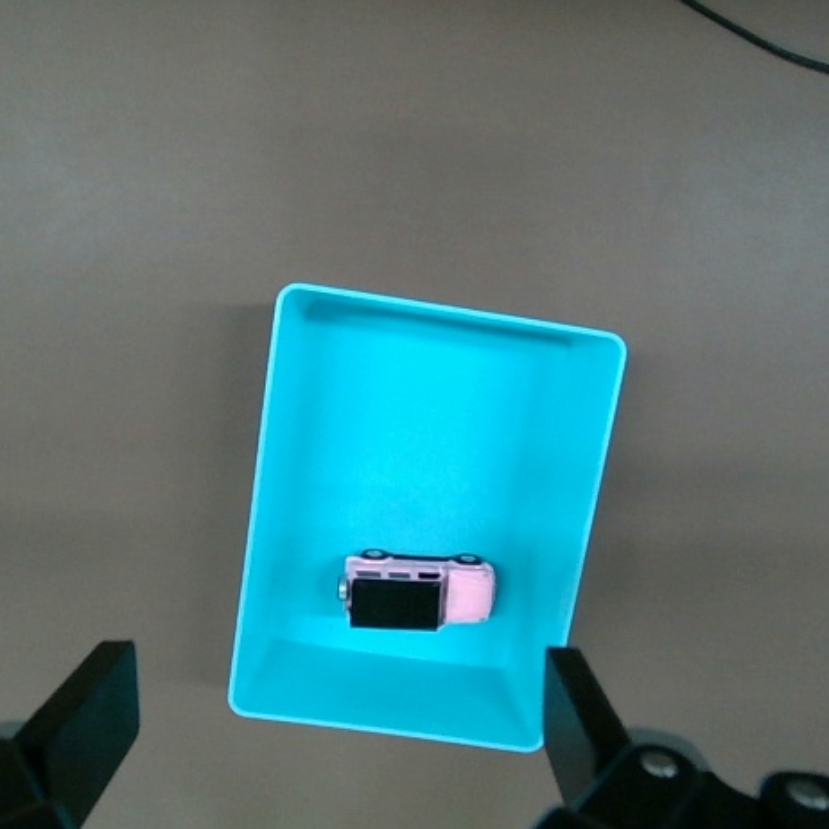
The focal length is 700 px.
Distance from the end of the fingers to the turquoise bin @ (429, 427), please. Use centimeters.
around 37.8 cm
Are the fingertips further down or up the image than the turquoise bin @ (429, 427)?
down
